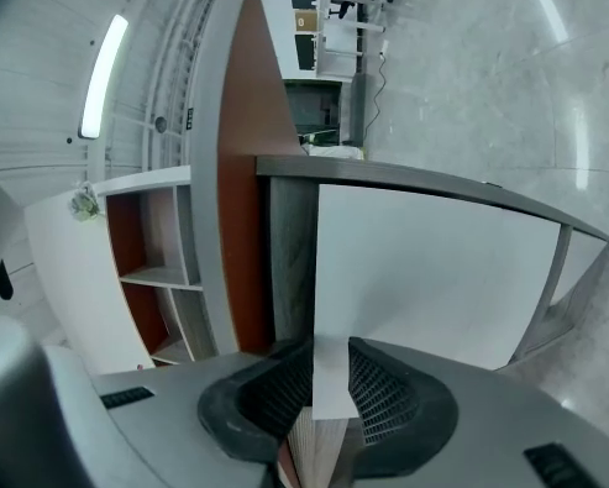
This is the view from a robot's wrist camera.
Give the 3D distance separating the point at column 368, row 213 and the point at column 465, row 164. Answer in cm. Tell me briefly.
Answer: It comes to 91.2cm.
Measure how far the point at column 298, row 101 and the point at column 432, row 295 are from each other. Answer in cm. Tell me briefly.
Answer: The distance is about 369.9cm.
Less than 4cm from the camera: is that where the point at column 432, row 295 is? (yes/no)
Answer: No
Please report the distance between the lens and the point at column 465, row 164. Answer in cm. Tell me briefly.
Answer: It's 61.4cm away.
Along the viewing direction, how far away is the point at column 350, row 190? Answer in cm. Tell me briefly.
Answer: It's 9.8cm away.
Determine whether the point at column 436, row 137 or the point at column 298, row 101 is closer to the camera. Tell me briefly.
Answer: Closer: the point at column 436, row 137
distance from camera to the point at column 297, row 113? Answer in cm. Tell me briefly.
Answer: Roughly 288.1cm.
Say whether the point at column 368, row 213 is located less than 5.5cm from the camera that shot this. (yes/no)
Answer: No
